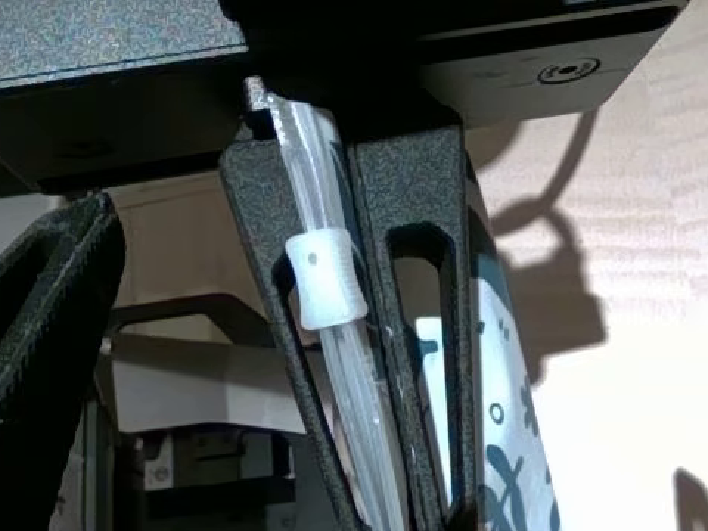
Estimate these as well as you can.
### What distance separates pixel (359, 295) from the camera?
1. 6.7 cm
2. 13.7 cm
2

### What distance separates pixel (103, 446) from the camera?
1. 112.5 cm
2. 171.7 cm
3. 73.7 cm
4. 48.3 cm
4

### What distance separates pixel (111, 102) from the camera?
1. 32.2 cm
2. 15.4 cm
2

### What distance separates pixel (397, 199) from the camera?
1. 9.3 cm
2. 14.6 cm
2

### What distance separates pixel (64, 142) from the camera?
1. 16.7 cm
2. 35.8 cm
1

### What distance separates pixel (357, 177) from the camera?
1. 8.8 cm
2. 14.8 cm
2

